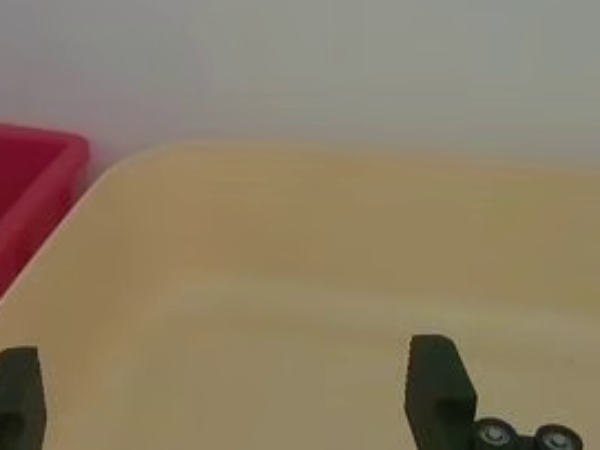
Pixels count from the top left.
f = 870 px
Measured from the camera, the cream bin at (408, 202) is 15.3 in away.
Along the camera's viewing axis, pixel (364, 45) is 15.3 in out.
The segment joining pixel (346, 1) and the cream bin at (408, 202) has a length of 3.6 in.
Straight-line distance, pixel (262, 426) to pixel (364, 45): 6.7 in.
The depth gap between pixel (262, 426) and the farther pixel (229, 78) is 2.6 in.
